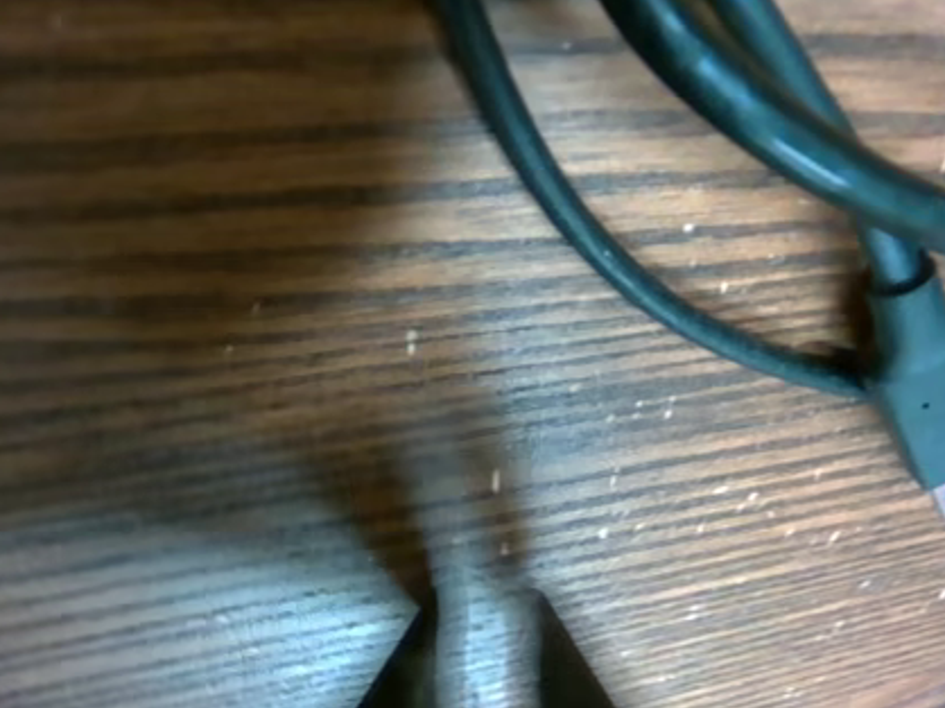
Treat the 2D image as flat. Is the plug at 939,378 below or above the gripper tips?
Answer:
Above
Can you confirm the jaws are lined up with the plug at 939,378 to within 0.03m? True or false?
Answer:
False
